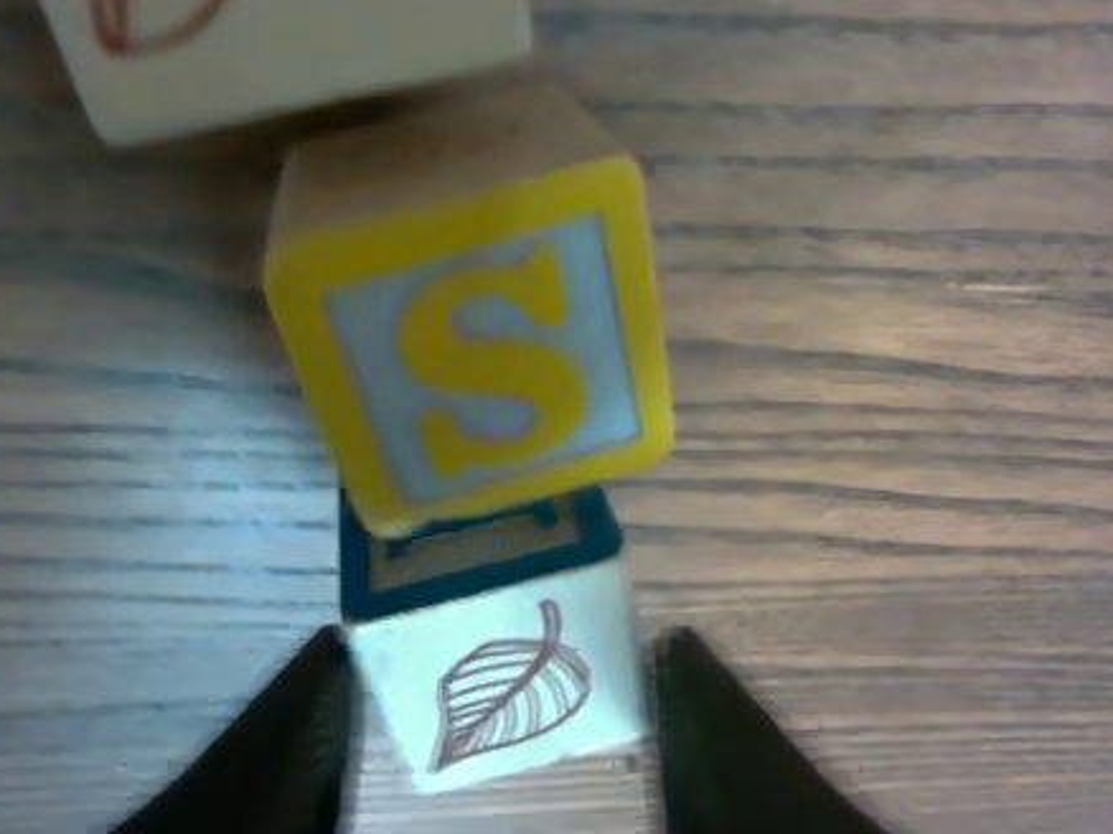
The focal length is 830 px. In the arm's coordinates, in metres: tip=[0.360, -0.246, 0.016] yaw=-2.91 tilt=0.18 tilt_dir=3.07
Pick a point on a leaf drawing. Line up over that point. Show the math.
Leaf drawing: pixel (499, 685)
Going straight down, the gripper lands at: (487, 670)
Offset right in the picture ≈ 0.000 m
Offset up in the picture ≈ 0.005 m
Picture right, in the arm's axes = (cos(yaw), sin(yaw)) = (cos(-2.91), sin(-2.91)) = (-0.973, -0.230)
Picture up, in the arm's axes = (-sin(yaw), cos(yaw)) = (0.230, -0.973)
Move = offset right * picture right + offset up * picture up = 0.000 * (-0.973, -0.230) + 0.005 * (0.230, -0.973) = (0.001, -0.005) m
New position = tip + move = (0.360, -0.246) + (0.001, -0.005) = (0.361, -0.251) m
Length of the move = sqrt(0.001^2 + (-0.005)^2) = 0.005 m
Lined up before moving (within 0.02 m)? 0.005 < 0.02, so yes
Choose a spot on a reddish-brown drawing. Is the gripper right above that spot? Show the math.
Reddish-brown drawing: pixel (110, 11)
Going straight down, the gripper lands at: (487, 670)
Offset right in the picture ≈ -0.025 m
Offset up in the picture ≈ 0.071 m
Picture right, in the arm's axes = (cos(yaw), sin(yaw)) = (cos(-2.91), sin(-2.91)) = (-0.973, -0.230)
Picture up, in the arm's axes = (-sin(yaw), cos(yaw)) = (0.230, -0.973)
Move = offset right * picture right + offset up * picture up = -0.025 * (-0.973, -0.230) + 0.071 * (0.230, -0.973) = (0.041, -0.063) m
New position = tip + move = (0.360, -0.246) + (0.041, -0.063) = (0.401, -0.309) m
Length of the move = sqrt(0.041^2 + (-0.063)^2) = 0.075 m
Lined up (within 0.02 m)? 0.075 >= 0.02, so no
